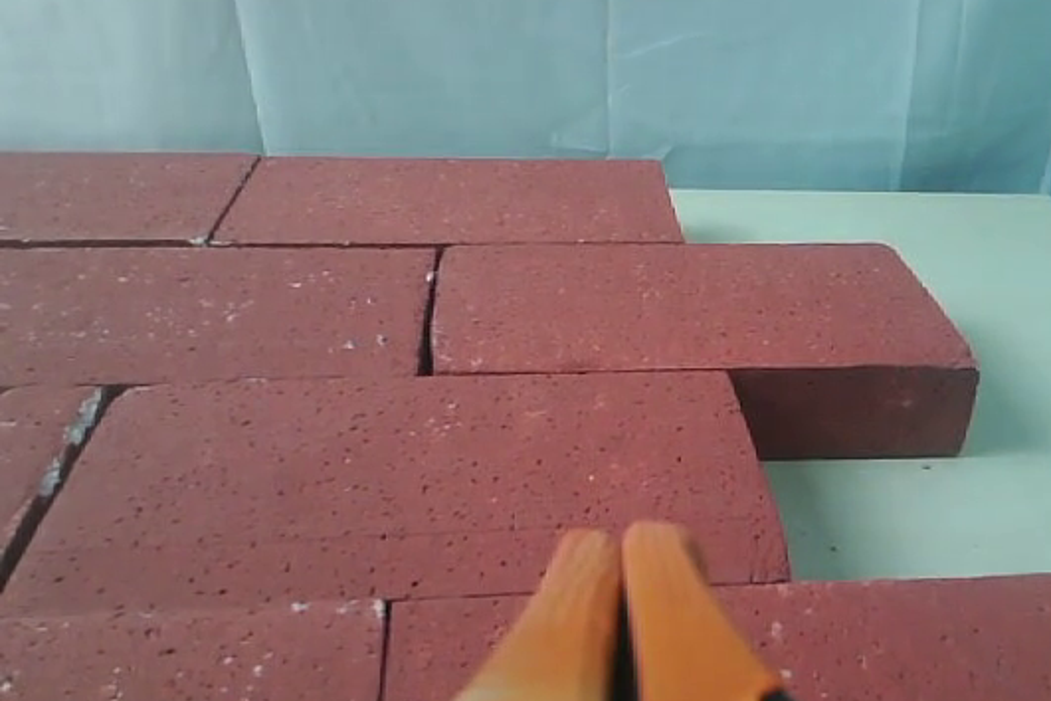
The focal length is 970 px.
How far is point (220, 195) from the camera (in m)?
0.53
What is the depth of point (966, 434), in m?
0.44
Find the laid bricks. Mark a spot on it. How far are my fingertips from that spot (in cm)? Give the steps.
Where the fingertips would meet: pixel (627, 601), depth: about 12.0 cm
Laid bricks: pixel (398, 470), depth: about 34.3 cm
Forward = object depth - fingertip depth = 34.3 - 12.0 = 22.3 cm
Right of the fingertips: about -8.1 cm
Down from the fingertips: about 1.3 cm
Total distance = sqrt(forward^2 + right^2 + down^2) = sqrt(22.3^2 + (-8.1)^2 + 1.3^2) = 23.8 cm
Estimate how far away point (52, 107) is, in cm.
68.5
